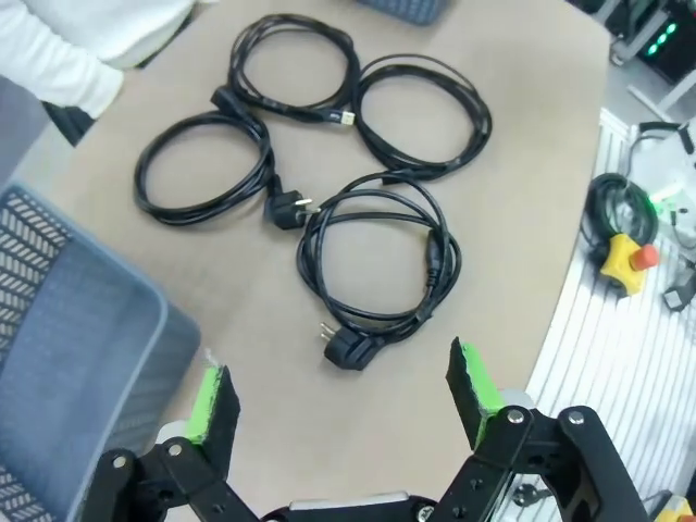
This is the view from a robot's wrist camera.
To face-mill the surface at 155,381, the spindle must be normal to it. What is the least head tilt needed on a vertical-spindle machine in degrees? roughly 86 deg
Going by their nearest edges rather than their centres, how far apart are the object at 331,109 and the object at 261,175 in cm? roughly 1.7 centimeters
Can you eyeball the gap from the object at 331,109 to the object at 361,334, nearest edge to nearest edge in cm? roughly 6.6 centimeters
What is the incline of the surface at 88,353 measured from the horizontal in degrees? roughly 1 deg
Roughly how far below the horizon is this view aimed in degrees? roughly 73 deg
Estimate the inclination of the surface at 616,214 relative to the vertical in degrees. roughly 75 deg
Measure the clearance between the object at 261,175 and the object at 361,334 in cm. roughly 5.8 centimeters
